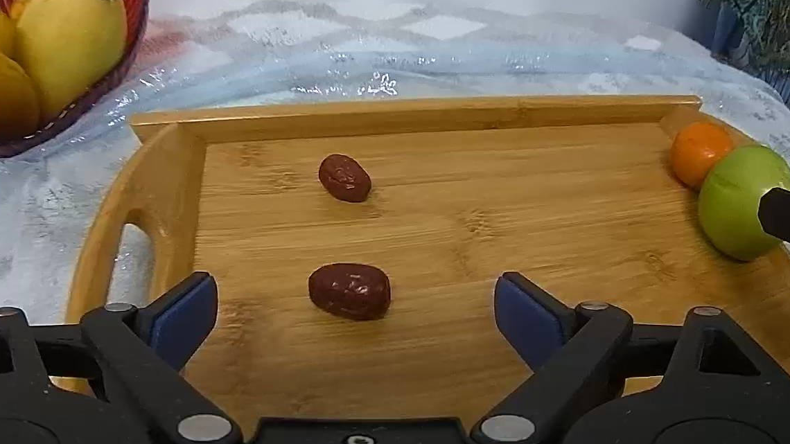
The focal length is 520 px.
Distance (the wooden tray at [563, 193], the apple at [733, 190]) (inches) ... 4
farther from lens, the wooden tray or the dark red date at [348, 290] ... wooden tray
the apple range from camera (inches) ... 8
